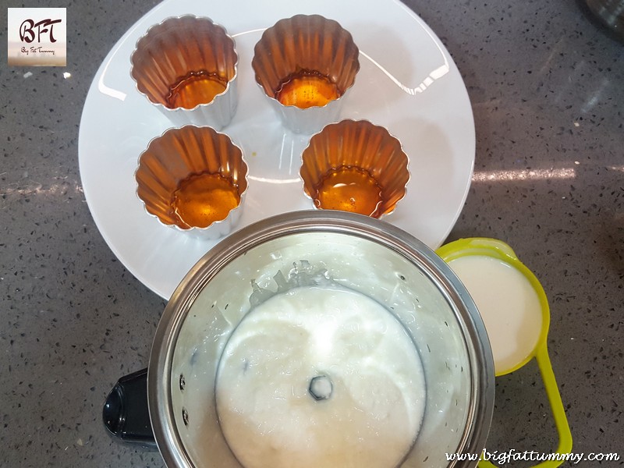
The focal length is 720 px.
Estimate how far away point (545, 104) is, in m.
0.55
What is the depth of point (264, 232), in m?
0.40
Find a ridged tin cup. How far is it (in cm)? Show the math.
Pixel: (306, 57)
Edge pixels: (304, 132), (306, 15)
Size in the image = √((306 − 304)² + (132 − 15)²) = 117 px
True size ≈ 8.3 cm
Distance from the camera = focal length × true size / size in the image = 720 × 8.3 / 117 = 51.1 cm
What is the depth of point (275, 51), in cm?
51.4
